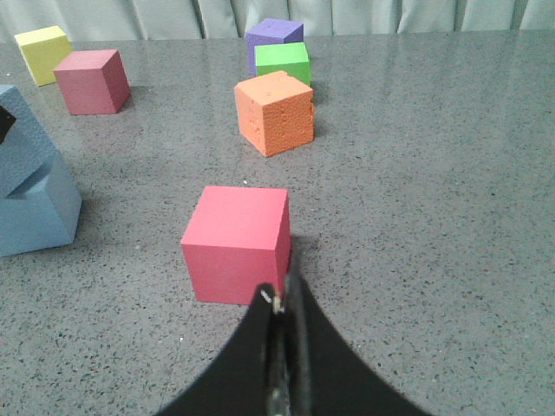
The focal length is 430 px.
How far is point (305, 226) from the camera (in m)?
0.362
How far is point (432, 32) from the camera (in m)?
0.691
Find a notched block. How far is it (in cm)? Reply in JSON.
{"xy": [274, 101], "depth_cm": 41.3}
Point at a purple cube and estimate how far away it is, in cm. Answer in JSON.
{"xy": [272, 30], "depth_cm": 57.3}
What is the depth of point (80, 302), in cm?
31.6
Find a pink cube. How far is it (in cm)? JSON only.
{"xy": [236, 242], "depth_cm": 27.0}
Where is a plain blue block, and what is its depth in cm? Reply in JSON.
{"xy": [39, 212], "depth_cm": 33.9}
